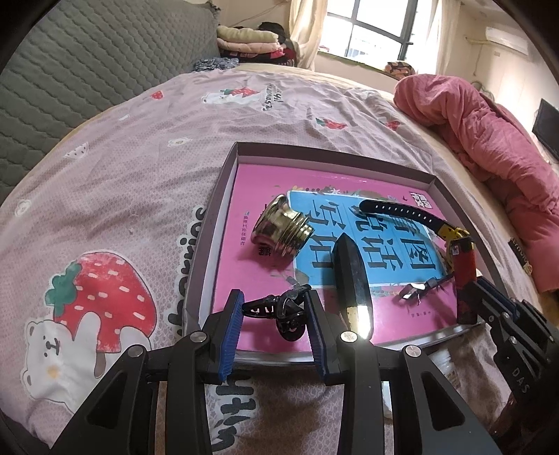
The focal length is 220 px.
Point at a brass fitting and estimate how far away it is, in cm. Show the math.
Position in the image: (283, 228)
Opposite edges: (262, 212), (299, 251)
Span in the image = √((299 − 262)² + (251 − 212)²) = 54 px
Actual span ≈ 3.7 cm
Depth = focal length × actual span / span in the image = 220 × 3.7 / 54 = 15.1 cm
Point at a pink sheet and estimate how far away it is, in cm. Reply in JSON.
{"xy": [140, 140], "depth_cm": 27.0}
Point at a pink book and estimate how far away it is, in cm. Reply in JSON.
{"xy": [252, 196], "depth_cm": 21.2}
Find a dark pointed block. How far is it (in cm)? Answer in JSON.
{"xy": [351, 277], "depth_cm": 13.8}
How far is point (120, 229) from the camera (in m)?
0.168
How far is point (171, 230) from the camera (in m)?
0.178
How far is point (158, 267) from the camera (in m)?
0.151
